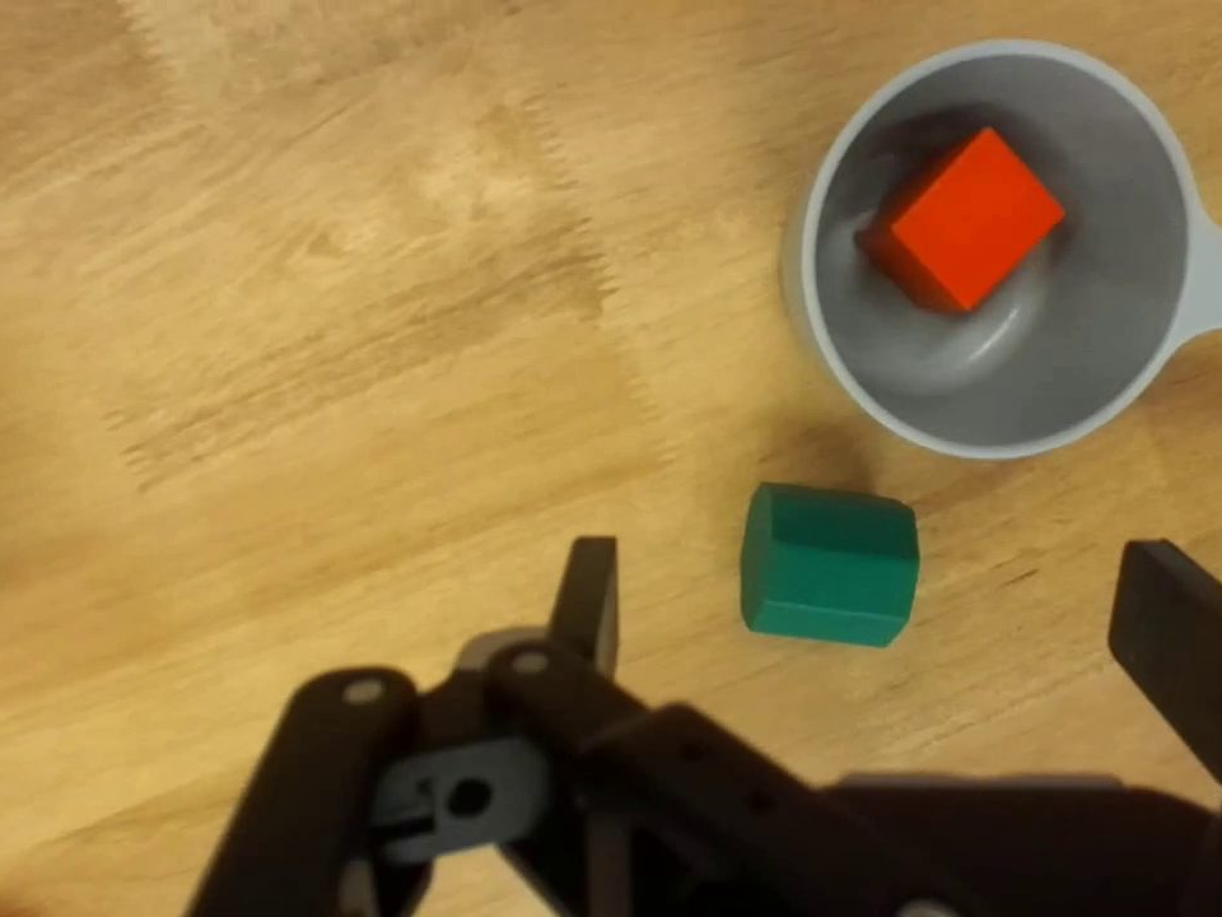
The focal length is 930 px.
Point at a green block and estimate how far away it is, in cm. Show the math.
Pixel: (830, 539)
Edges: (820, 640), (838, 492)
Apparent size = √((838 - 820)² + (640 - 492)²) = 149 px
Physical size ≈ 3.8 cm
Distance from the camera = focal length · physical size / apparent size = 930 · 3.8 / 149 = 23.7 cm
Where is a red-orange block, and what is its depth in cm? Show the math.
Pixel: (960, 227)
Edges: (919, 181), (1010, 272)
Apparent size = √((1010 - 919)² + (272 - 181)²) = 129 px
Physical size ≈ 3.0 cm
Distance from the camera = focal length · physical size / apparent size = 930 · 3.0 / 129 = 21.6 cm
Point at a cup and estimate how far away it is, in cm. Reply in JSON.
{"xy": [994, 383], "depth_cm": 24.6}
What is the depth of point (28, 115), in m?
0.226
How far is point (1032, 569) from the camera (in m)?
0.272
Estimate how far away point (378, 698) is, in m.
0.106
